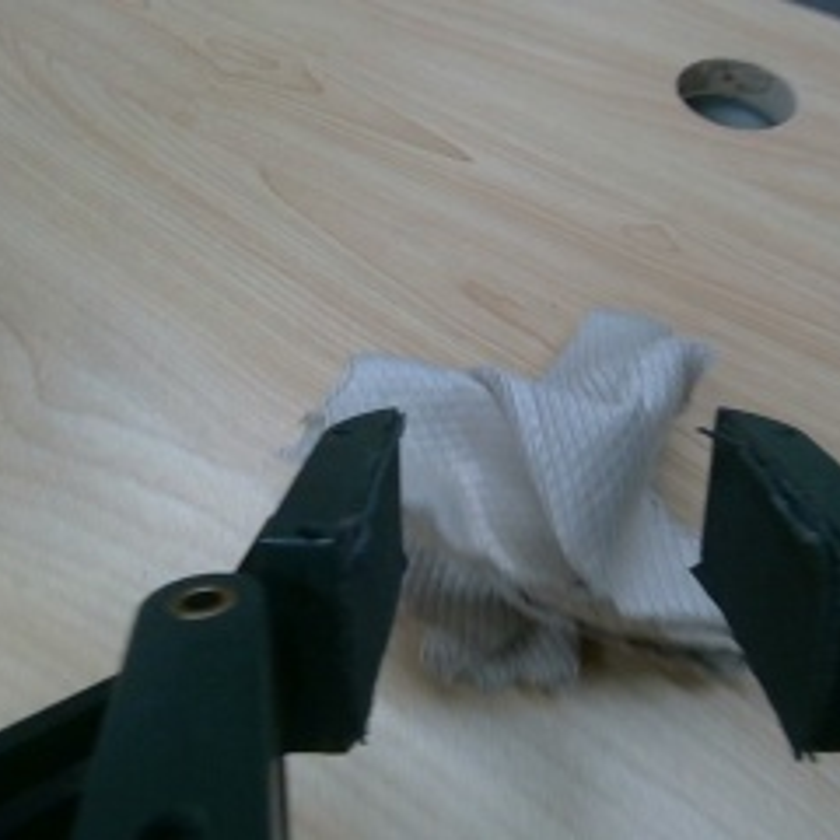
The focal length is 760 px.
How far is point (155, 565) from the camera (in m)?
0.186
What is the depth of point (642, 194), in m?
0.267
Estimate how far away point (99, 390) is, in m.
0.214
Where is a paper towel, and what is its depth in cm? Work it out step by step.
Pixel: (551, 551)
Edge pixels: (501, 372), (534, 685)
Size in pixels = √((534 - 501)² + (685 - 372)²) = 315 px
Real size ≈ 7.1 cm
Distance from the camera = focal length · real size / size in pixels = 760 · 7.1 / 315 = 17.1 cm
